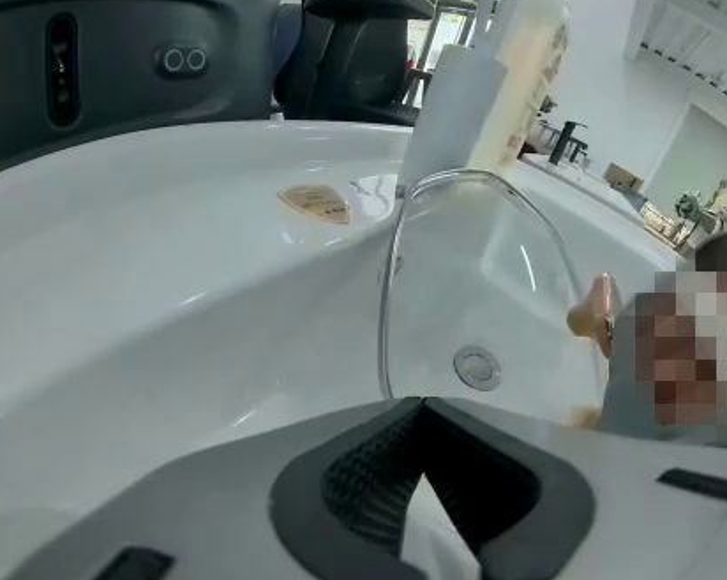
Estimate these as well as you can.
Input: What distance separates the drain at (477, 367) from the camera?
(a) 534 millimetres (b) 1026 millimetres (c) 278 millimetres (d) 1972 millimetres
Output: (c) 278 millimetres
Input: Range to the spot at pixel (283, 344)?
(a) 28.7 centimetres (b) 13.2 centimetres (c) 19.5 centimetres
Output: (b) 13.2 centimetres
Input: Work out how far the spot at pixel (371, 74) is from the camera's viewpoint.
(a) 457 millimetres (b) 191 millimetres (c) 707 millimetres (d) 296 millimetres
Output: (c) 707 millimetres
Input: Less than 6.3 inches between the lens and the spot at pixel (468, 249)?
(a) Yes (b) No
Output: (b) No
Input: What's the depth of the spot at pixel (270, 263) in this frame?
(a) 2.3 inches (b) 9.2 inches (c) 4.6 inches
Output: (c) 4.6 inches
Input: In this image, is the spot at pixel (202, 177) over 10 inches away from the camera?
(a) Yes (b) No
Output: (b) No
